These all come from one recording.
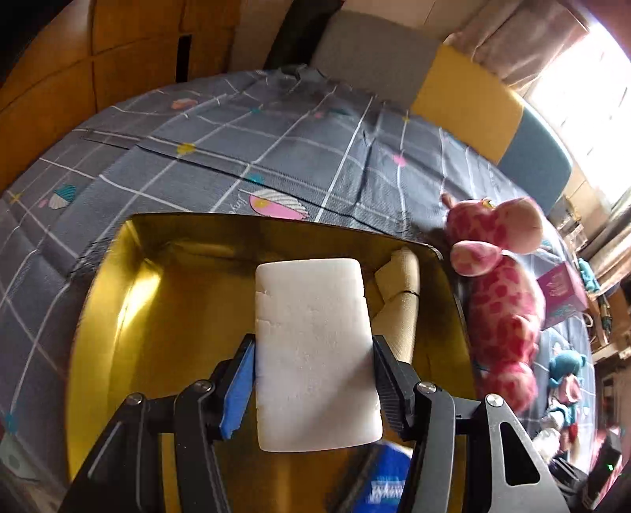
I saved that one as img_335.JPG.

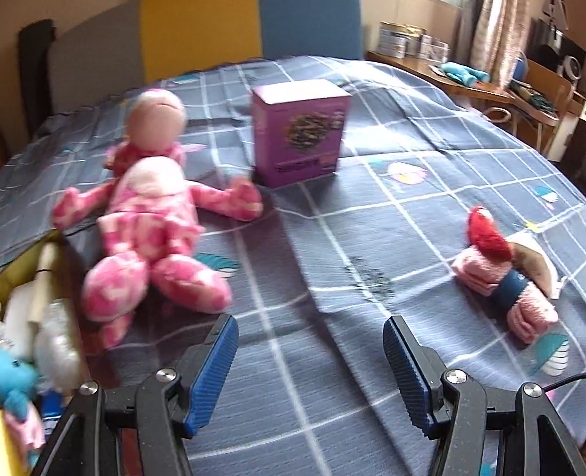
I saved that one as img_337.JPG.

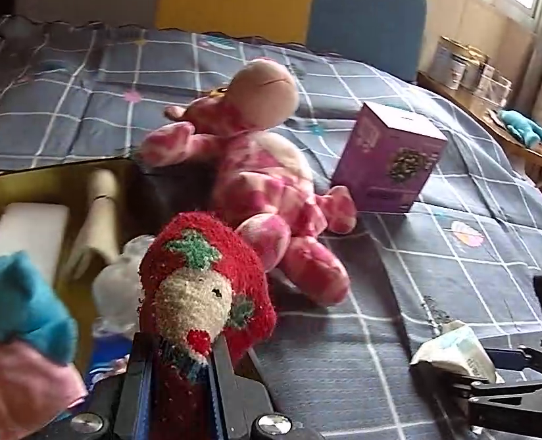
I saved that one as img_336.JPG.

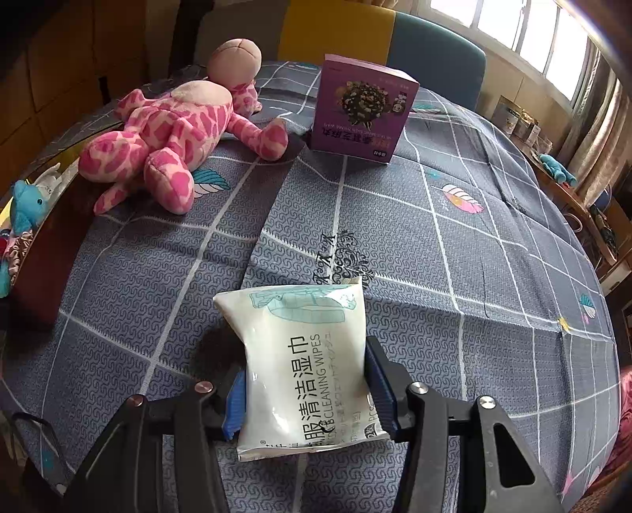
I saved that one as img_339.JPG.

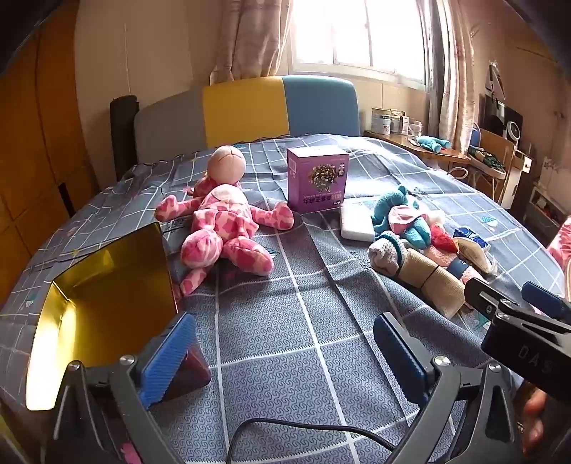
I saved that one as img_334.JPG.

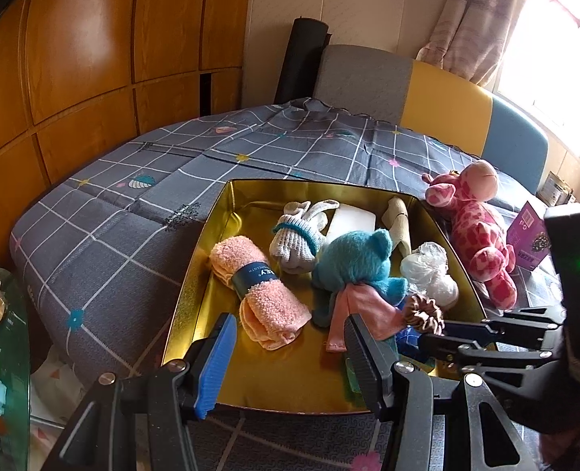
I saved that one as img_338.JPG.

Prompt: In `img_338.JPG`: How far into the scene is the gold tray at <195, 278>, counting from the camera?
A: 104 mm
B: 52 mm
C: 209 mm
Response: C

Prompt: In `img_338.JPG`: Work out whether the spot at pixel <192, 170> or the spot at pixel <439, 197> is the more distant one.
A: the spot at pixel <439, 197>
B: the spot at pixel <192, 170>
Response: B

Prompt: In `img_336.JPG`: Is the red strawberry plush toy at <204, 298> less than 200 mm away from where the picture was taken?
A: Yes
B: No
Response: A

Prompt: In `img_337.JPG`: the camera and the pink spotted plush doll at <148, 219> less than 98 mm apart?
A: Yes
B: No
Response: B

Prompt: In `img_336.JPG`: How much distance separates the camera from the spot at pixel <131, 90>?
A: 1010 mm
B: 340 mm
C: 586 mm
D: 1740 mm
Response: C

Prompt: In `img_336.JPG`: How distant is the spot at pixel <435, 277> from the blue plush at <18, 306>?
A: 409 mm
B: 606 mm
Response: A

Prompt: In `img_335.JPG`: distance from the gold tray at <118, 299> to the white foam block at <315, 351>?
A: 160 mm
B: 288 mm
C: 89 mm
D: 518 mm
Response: A

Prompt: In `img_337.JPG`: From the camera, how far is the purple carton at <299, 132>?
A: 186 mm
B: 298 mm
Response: B

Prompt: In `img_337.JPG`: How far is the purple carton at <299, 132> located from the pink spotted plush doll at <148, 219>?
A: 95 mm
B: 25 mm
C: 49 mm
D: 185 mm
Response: D

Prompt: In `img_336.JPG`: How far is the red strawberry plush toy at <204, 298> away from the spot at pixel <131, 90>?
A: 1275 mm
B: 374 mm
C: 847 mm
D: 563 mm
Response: D

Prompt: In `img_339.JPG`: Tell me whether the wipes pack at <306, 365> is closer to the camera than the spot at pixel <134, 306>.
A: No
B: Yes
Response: B

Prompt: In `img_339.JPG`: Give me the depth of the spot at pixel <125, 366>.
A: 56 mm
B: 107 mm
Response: B

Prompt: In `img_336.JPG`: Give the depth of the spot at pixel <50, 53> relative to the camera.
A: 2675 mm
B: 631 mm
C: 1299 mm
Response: B

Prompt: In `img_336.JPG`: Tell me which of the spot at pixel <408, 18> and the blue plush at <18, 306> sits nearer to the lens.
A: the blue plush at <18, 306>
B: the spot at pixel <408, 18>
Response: A

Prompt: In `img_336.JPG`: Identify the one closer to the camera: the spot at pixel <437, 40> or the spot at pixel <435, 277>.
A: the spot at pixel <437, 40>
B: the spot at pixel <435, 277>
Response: B

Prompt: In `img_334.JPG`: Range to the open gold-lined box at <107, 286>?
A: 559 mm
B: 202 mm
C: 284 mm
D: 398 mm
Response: C

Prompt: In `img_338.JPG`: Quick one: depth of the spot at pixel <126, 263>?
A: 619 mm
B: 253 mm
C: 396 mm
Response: B

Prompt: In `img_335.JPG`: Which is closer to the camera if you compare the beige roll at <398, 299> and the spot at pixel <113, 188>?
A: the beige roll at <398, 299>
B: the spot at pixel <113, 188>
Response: A

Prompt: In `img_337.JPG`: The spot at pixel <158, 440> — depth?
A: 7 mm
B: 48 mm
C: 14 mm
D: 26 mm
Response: B

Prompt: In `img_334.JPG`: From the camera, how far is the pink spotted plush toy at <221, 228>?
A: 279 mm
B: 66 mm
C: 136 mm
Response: A

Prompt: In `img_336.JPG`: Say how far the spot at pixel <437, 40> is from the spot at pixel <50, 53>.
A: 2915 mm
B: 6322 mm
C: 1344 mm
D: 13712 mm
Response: C

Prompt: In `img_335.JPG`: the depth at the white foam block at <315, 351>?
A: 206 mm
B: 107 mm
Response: B

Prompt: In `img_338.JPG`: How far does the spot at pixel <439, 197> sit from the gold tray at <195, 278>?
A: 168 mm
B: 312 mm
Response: B

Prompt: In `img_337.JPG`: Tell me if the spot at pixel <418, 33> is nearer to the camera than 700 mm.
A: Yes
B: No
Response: B

